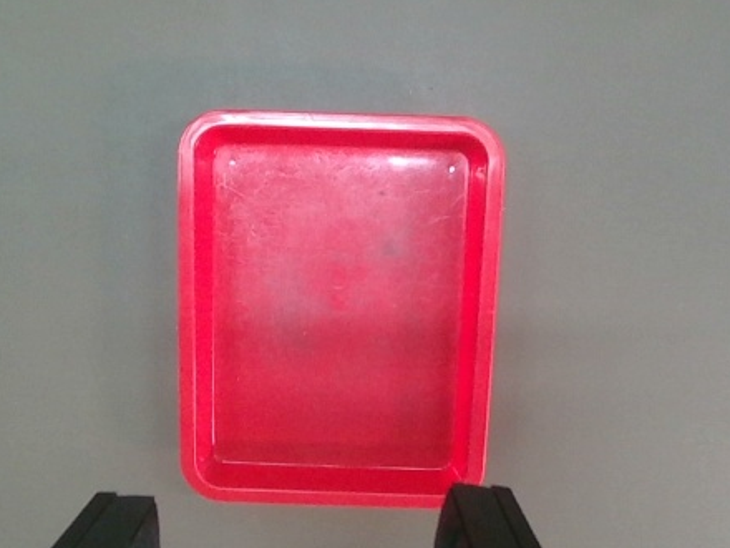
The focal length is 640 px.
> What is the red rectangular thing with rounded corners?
It is an empty, shallow plastic tray.
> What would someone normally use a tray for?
It is normally used for holding or carrying small items.
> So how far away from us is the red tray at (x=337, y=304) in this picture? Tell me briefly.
The depth is 0.562 m.
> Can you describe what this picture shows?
An empty red plastic tray sits on a plain grey surface, with two dark gripper fingers visible at the bottom edge.
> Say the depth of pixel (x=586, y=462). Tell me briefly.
That's 0.583 m.
